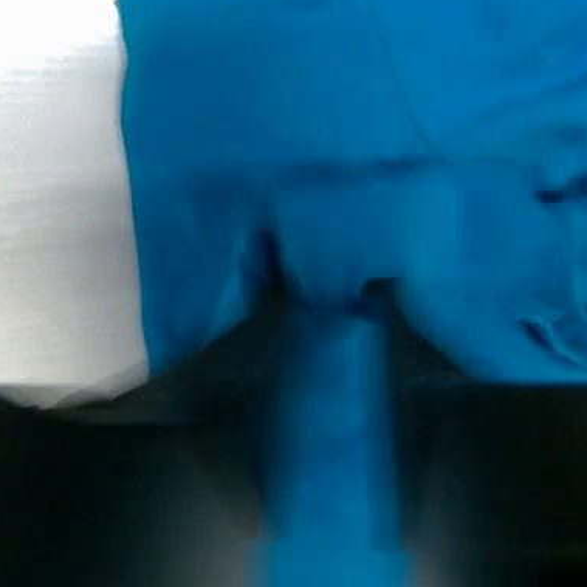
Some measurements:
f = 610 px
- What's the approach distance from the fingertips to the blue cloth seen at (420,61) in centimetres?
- 8.0 cm
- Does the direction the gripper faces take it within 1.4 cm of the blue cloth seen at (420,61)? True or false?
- False
